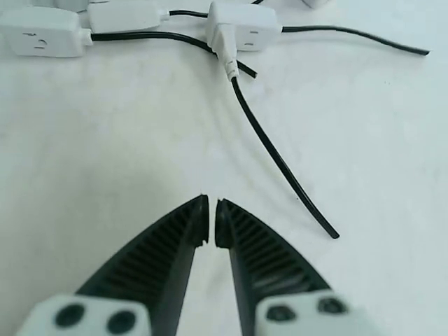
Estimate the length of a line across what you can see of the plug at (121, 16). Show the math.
Physical size ≈ 6.2 cm
Edge pixels: (89, 16), (169, 16)
Size in pixels = 169 - 89 = 80 px
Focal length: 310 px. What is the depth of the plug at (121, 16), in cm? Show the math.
Distance = focal length · physical size / size in pixels = 310 · 6.2 / 80 = 24.0 cm
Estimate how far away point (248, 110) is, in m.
0.231
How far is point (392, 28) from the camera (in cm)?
30.0
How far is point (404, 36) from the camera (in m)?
0.297
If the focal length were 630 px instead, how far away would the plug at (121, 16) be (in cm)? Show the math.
Distance = focal length · physical size / size in pixels = 630 · 6.2 / 80 = 48.8 cm
